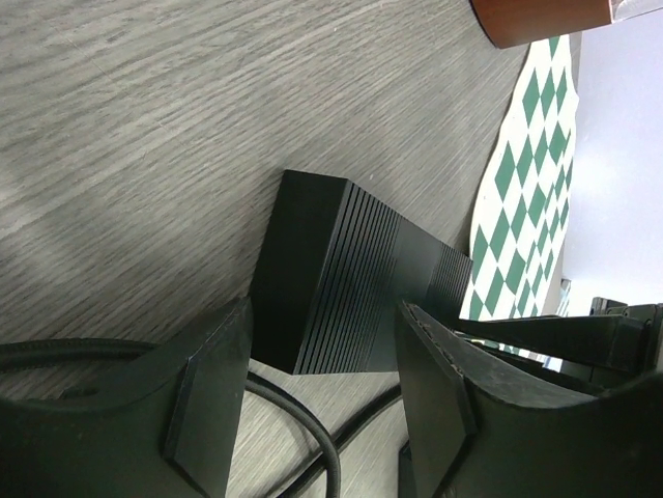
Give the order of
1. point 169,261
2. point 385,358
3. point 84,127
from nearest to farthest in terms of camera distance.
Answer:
point 84,127 < point 169,261 < point 385,358

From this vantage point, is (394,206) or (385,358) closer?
(385,358)

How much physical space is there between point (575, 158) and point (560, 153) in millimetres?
116

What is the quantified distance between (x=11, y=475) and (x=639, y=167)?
67.4 cm

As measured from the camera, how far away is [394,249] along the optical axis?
184mm

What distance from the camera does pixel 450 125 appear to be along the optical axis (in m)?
0.262

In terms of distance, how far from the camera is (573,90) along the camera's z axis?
489mm

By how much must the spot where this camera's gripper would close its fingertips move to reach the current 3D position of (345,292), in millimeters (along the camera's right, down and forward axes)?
(9, -3, 13)

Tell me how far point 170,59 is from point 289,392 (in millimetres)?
132

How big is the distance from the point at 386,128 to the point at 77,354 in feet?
0.512

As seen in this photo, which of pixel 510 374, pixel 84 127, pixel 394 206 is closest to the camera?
pixel 510 374

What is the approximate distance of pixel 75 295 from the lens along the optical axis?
0.359 feet

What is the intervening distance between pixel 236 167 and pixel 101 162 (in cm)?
4.3

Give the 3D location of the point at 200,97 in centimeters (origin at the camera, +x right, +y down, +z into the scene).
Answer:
(-3.7, -4.3, 12.7)

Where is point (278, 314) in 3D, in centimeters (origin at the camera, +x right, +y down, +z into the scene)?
(-1.8, 2.2, 15.1)

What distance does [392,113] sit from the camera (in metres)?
0.209

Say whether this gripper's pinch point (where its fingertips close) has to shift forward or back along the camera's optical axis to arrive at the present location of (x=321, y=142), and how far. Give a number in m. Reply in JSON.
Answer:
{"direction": "forward", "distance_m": 0.024}

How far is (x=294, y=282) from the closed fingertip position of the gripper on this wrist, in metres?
0.011

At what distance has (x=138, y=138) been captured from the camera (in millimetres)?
115

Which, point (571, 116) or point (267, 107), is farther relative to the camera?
point (571, 116)

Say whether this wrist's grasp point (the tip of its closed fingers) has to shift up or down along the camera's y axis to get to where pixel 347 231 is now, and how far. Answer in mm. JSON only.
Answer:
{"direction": "up", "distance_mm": 25}

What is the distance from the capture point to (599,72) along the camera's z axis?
519 mm

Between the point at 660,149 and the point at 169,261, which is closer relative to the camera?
the point at 169,261

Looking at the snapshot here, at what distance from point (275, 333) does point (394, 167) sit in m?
0.109

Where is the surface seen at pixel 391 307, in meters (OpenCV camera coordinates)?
(0.025, 0.025, 0.192)

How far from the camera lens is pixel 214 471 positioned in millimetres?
101

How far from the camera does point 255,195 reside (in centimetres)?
15.1
